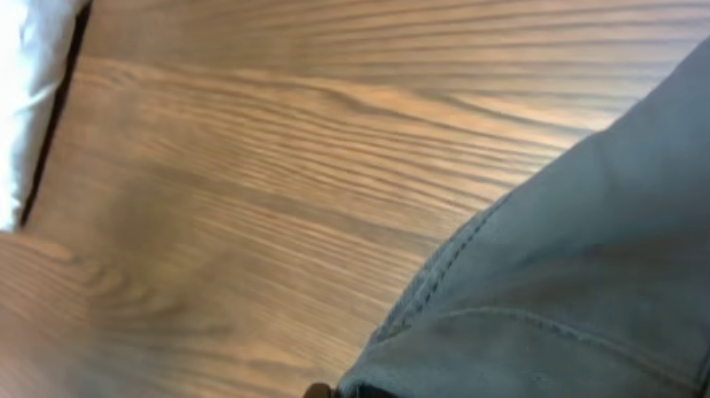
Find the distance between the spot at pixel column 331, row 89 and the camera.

Close to 30.4 cm.

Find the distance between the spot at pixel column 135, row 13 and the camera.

Close to 39.8 cm.

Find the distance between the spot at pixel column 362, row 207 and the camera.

Close to 29.0 cm.

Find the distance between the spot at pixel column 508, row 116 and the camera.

Close to 25.1 cm.

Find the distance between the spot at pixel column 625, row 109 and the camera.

Close to 22.7 cm.

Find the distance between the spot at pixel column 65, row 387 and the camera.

Close to 43.5 cm.

